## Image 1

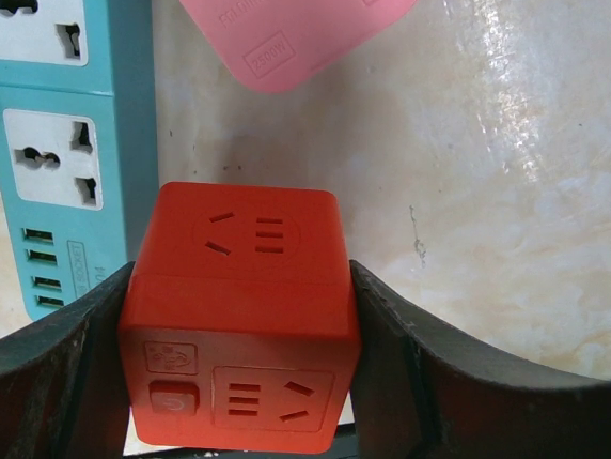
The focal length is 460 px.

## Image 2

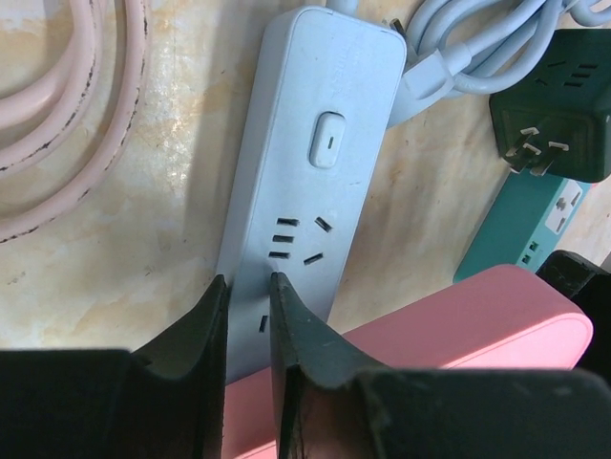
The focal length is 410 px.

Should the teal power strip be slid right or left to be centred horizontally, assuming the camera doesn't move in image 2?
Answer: left
